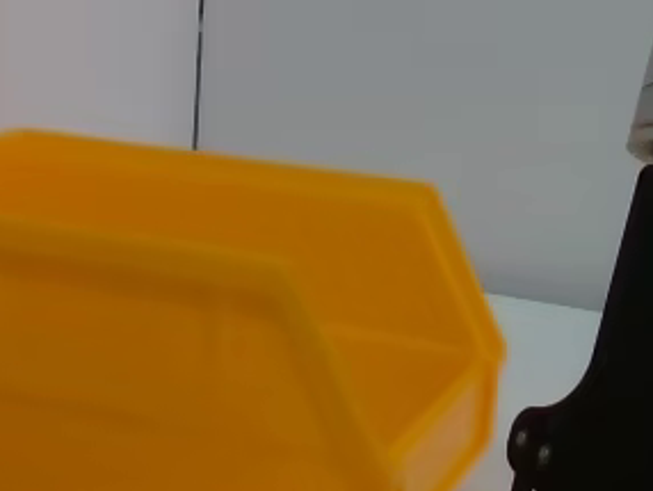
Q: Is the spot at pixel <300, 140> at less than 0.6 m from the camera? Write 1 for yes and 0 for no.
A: 0
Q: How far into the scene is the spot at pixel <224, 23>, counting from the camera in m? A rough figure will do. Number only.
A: 0.89
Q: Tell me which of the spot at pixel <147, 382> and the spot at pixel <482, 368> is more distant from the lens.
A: spot at pixel <482, 368>
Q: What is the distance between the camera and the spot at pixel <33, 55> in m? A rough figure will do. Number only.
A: 0.72
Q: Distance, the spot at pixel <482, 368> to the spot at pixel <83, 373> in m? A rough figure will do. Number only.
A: 0.14
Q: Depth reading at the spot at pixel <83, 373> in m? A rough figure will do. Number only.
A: 0.44
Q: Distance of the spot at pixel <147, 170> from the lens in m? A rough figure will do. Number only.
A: 0.56
